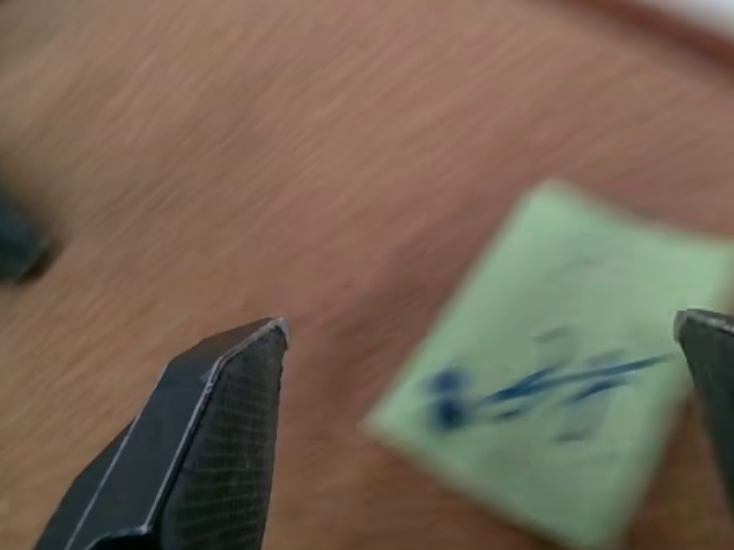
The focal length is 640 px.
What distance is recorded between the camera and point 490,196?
160 millimetres

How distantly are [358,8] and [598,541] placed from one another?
6.93 inches

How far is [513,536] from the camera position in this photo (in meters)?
0.113

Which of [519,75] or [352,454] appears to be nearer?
[352,454]

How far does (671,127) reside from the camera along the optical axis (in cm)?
16.3

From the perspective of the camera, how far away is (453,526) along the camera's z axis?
0.116 metres

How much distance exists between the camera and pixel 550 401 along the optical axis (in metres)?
0.126

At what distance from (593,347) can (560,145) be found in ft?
0.198

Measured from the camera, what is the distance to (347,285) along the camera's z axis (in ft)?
0.499

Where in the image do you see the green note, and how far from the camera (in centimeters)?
[573,392], 12.6 centimeters

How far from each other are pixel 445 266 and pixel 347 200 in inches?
1.31

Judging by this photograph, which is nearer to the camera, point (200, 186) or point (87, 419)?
point (87, 419)

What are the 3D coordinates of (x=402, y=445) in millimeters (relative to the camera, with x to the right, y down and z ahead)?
(7, 34, 127)

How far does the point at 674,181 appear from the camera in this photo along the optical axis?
0.153 m

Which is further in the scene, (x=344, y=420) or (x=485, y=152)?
(x=485, y=152)

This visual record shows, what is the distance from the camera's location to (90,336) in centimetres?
15.7

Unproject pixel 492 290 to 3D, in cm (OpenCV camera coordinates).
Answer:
(2.8, 0.4, 14.4)

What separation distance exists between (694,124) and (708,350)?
0.092 meters
